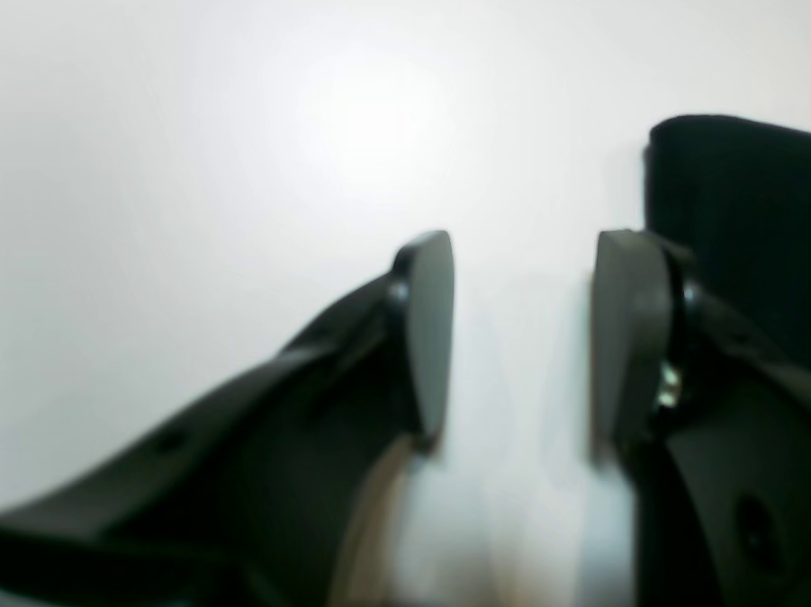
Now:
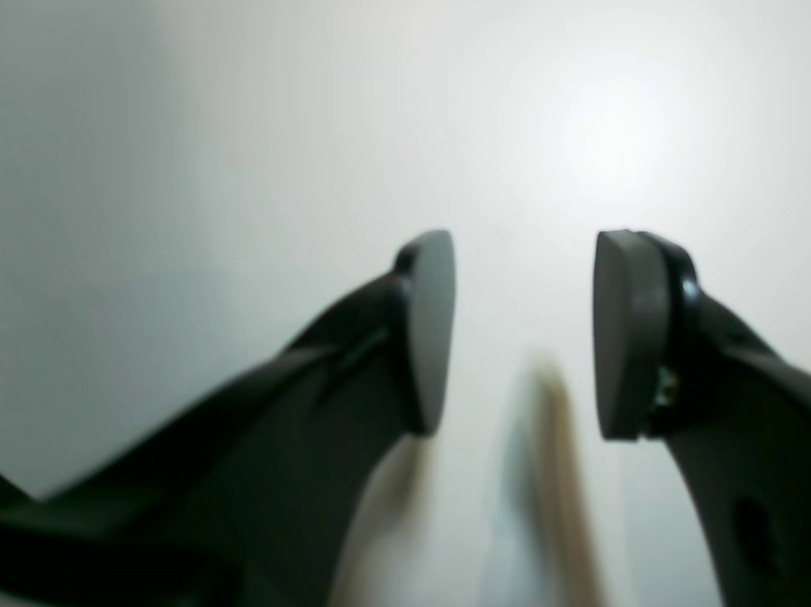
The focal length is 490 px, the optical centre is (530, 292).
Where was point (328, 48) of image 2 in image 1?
out of view
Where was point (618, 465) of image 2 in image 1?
out of view
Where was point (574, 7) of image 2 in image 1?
out of view
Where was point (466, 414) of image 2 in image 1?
out of view
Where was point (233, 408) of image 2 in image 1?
on the gripper
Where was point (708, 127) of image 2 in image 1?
out of view
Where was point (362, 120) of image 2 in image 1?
out of view
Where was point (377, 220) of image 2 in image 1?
out of view
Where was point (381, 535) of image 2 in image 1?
out of view
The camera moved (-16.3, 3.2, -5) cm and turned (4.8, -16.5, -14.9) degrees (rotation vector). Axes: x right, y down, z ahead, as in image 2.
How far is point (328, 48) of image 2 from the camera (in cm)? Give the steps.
In image 1: out of view, so can't triangulate
Estimated depth ~ 19.6 cm
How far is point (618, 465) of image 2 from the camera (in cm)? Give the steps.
In image 1: out of view, so can't triangulate
Estimated depth ~ 15.7 cm
